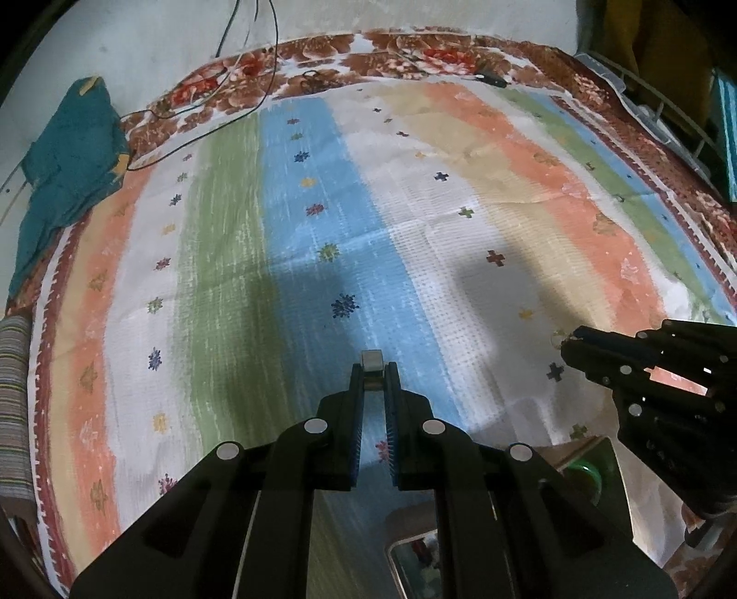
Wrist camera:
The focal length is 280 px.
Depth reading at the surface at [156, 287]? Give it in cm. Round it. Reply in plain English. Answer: Depth: 24 centimeters.
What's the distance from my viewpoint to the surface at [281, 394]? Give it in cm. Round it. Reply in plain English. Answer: 19 centimeters.
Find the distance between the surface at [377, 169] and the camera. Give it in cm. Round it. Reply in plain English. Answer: It's 30 centimeters away.
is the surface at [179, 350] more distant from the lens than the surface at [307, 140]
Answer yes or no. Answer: no
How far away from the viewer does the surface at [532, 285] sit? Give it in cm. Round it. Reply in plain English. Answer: The surface at [532, 285] sits about 23 centimeters away.
